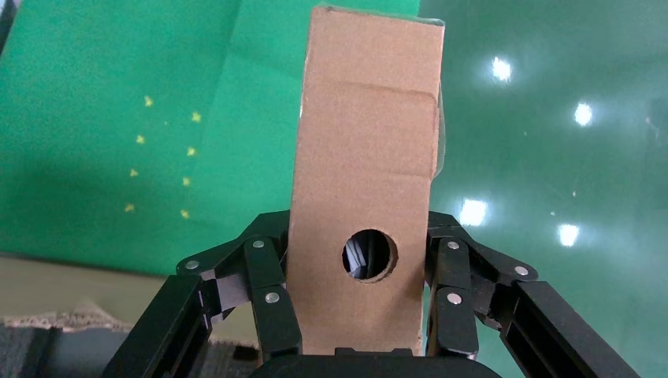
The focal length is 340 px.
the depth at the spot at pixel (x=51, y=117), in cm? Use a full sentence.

Measured from the camera, the spot at pixel (x=51, y=117) is 48.3 cm away.

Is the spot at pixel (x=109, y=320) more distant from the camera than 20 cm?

yes

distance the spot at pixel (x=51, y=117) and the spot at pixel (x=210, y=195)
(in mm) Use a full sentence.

As the crow flies, the spot at pixel (x=51, y=117) to the spot at pixel (x=210, y=195) is 241 mm.

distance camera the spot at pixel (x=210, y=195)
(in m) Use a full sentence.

From the viewpoint of this photo, the spot at pixel (x=210, y=195) is 0.553 m away.

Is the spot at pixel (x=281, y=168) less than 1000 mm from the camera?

yes

